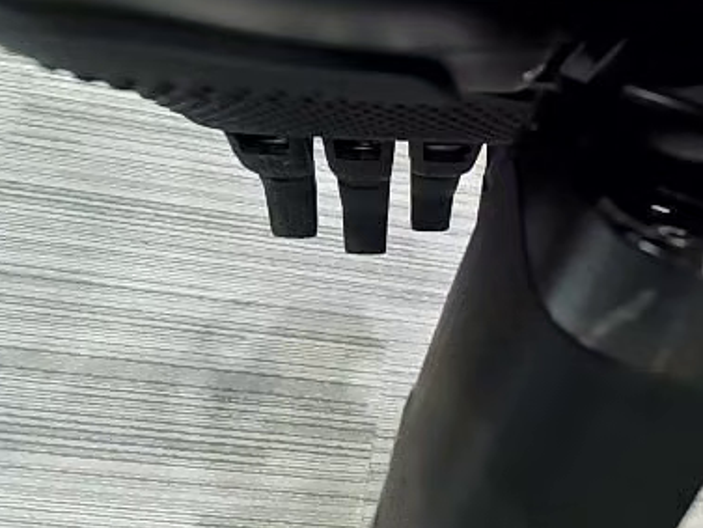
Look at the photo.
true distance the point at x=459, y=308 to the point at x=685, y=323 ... 42mm
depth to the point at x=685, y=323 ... 75mm
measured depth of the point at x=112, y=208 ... 695mm
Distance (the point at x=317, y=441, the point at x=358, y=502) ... 76mm
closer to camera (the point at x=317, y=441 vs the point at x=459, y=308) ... the point at x=459, y=308
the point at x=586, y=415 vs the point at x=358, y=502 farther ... the point at x=358, y=502
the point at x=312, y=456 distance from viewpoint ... 616mm
